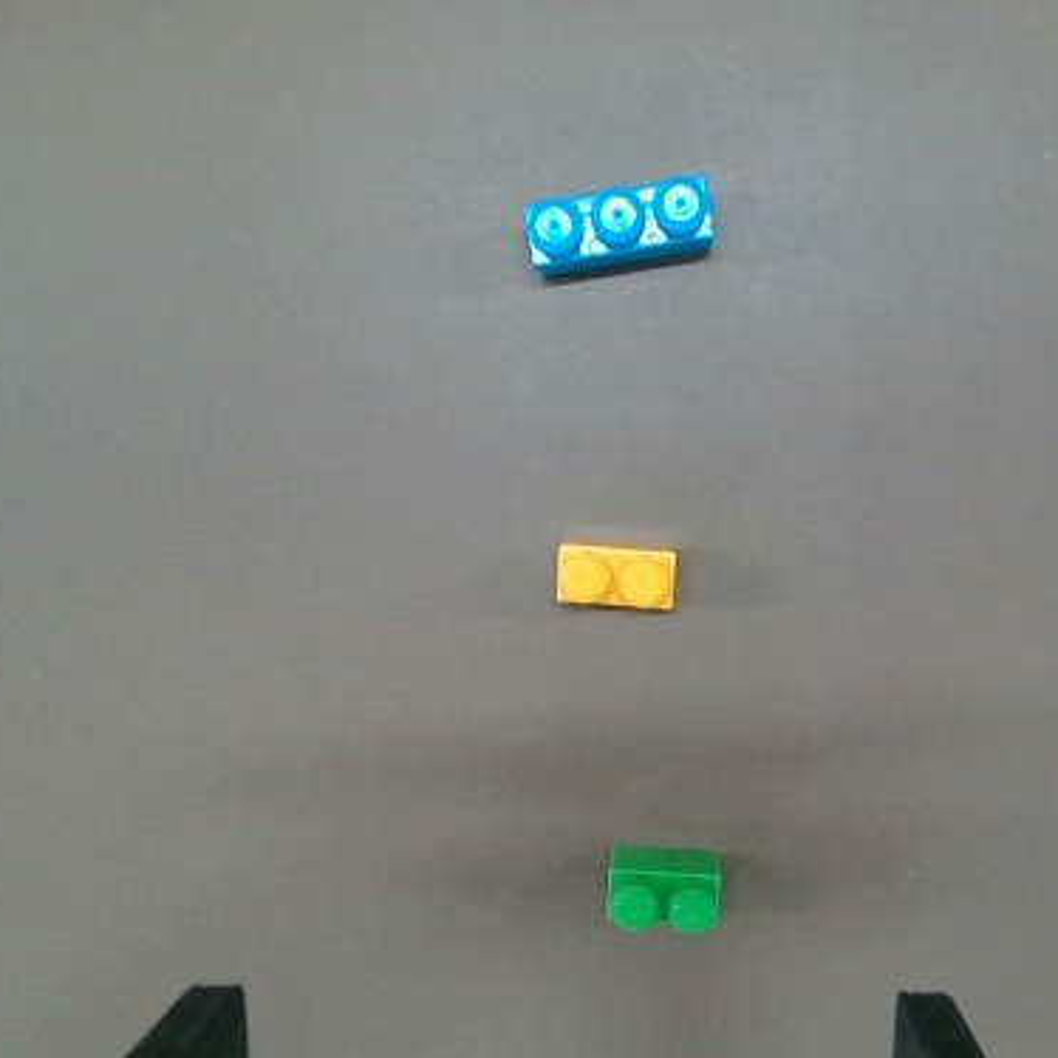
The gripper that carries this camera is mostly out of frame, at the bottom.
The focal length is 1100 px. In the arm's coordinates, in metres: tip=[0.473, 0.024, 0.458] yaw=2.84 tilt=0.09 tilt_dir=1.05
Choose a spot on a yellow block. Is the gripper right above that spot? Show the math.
Yellow block: pixel (595, 575)
Where the gripper would land: (642, 576)
Error right in the image ≈ -0.025 m
Error up in the image ≈ 0.002 m
Image right, in the arm's axes = (cos(yaw), sin(yaw)) = (cos(2.84), sin(2.84)) = (-0.955, 0.297)
Image up, in the arm's axes = (-sin(yaw), cos(yaw)) = (-0.297, -0.955)
Move = error right * image right + error up * image up = -0.025 * (-0.955, 0.297) + 0.002 * (-0.297, -0.955) = (0.023, -0.009) m
Target = tip + move = (0.473, 0.024) + (0.023, -0.009) = (0.496, 0.015) m
Length of the move = sqrt(0.023^2 + (-0.009)^2) = 0.025 m
Lined up (within 0.02 m)? 0.025 >= 0.02, so no
